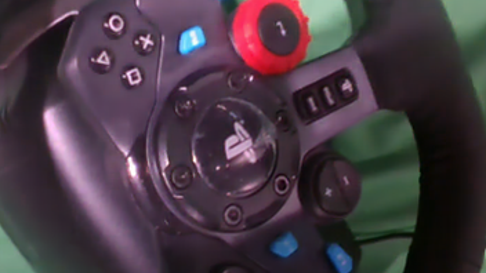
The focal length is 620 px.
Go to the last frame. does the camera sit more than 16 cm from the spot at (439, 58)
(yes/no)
Yes
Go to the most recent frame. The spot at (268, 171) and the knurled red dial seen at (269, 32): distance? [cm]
Around 5.8 cm
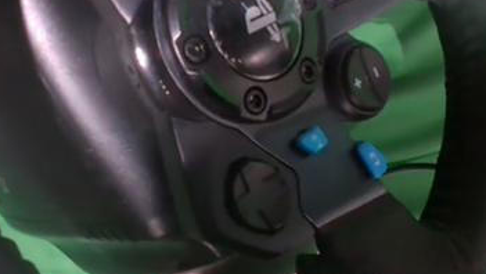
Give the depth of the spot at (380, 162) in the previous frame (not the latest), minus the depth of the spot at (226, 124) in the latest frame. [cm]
20.8 cm
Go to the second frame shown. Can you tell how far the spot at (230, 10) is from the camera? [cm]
Around 21.0 cm
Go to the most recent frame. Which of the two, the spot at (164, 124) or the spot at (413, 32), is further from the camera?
The spot at (413, 32)
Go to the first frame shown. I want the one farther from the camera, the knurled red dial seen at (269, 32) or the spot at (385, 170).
The spot at (385, 170)
